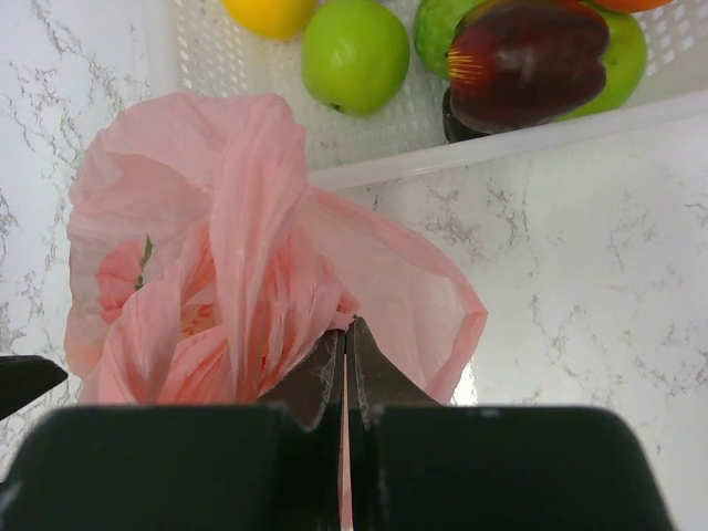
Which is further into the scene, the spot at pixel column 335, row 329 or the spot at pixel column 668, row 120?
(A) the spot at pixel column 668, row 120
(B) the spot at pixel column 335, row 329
A
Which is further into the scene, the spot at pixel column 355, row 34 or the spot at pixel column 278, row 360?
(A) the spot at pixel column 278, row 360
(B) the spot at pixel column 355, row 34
B
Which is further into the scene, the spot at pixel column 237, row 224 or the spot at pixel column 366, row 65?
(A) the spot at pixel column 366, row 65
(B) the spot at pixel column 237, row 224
A
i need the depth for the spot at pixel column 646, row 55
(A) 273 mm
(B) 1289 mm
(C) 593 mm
A
